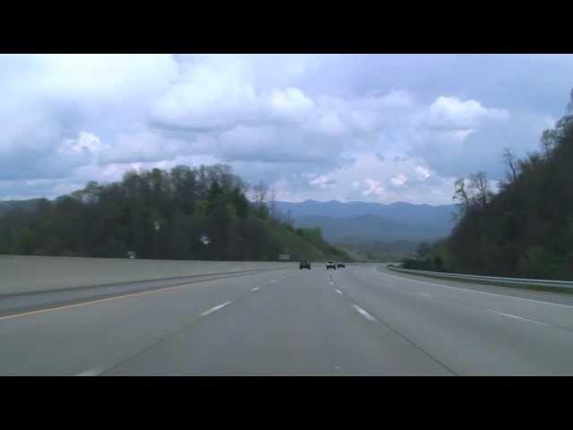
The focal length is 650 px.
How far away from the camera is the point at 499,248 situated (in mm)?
76125

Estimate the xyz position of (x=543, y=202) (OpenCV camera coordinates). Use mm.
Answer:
(27991, -1319, 70500)

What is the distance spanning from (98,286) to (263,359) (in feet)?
68.4

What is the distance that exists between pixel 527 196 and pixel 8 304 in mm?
64418

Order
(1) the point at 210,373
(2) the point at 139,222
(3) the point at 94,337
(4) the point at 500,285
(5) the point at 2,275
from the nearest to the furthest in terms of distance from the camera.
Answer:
(1) the point at 210,373 → (3) the point at 94,337 → (5) the point at 2,275 → (4) the point at 500,285 → (2) the point at 139,222

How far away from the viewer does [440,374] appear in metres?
9.64

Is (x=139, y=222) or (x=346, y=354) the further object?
(x=139, y=222)

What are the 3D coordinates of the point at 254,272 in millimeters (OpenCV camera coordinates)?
(-3225, 5860, 65562)

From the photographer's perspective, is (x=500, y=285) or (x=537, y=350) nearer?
(x=537, y=350)

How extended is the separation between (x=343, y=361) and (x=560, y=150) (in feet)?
210

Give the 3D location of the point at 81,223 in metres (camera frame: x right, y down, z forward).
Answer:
(-21.04, 0.87, 66.44)

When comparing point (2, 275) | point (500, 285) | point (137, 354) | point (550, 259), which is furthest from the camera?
point (550, 259)

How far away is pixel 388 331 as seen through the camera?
15031mm

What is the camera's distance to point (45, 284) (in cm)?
2473

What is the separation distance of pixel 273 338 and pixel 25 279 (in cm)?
1311

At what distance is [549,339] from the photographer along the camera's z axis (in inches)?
547

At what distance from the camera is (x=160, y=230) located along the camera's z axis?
262 feet

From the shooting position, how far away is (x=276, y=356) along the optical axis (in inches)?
439

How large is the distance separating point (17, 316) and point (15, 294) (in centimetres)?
571

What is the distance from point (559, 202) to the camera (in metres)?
68.2

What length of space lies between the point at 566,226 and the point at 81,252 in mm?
48000

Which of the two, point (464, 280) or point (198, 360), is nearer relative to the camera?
point (198, 360)

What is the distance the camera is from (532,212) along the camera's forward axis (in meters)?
71.4
